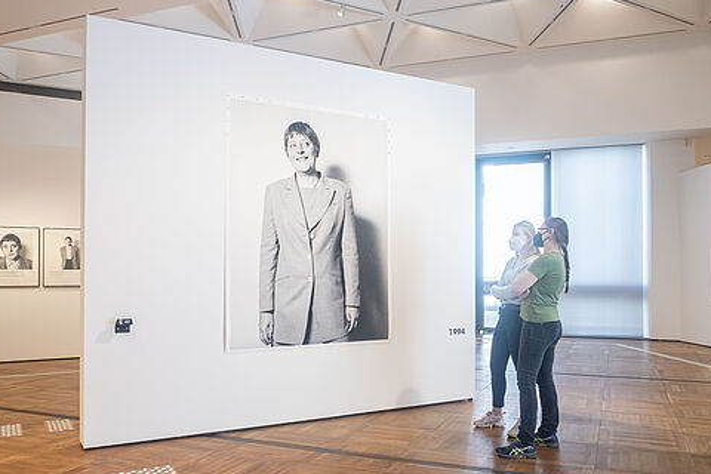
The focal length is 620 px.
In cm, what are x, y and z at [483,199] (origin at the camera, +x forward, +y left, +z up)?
(1300, -267, 78)

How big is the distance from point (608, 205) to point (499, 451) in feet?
28.5

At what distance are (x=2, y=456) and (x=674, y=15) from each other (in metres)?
9.94

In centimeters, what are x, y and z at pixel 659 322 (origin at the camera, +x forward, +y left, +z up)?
(1141, -562, -158)

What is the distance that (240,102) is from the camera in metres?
5.37

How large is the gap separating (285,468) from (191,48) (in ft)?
11.2

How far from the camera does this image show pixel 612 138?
36.0 feet

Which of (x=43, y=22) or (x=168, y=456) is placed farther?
(x=43, y=22)

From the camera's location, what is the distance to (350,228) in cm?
570

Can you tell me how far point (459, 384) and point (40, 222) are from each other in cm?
738

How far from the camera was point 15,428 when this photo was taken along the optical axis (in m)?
5.39

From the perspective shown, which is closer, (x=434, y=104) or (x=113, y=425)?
(x=113, y=425)

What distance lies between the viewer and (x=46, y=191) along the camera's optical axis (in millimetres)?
10131

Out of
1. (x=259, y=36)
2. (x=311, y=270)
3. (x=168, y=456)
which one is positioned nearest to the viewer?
(x=168, y=456)

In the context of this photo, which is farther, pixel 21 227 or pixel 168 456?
pixel 21 227

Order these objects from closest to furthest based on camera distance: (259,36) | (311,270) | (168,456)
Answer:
(168,456) → (311,270) → (259,36)

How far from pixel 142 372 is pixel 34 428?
1399 mm

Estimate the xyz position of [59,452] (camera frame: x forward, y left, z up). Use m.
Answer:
(4.63, 2.22, -1.62)

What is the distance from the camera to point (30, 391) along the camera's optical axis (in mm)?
7150

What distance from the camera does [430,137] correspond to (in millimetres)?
6347

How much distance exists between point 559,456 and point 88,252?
3760 mm

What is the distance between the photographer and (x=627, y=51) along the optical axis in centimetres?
1036

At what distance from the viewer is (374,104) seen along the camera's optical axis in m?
6.02
